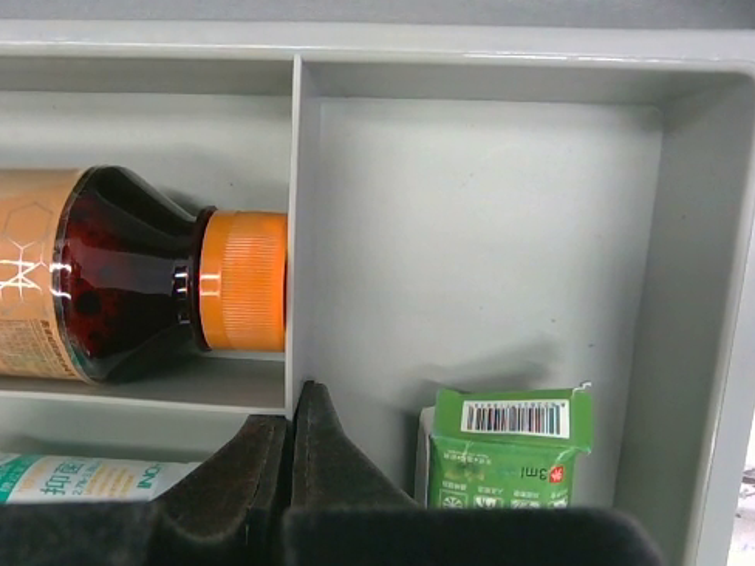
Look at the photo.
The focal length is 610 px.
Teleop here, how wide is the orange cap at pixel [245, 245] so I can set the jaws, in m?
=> 0.015 metres
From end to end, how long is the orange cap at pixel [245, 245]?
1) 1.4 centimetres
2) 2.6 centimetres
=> 2
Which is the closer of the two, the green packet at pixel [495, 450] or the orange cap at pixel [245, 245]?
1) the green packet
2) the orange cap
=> 2
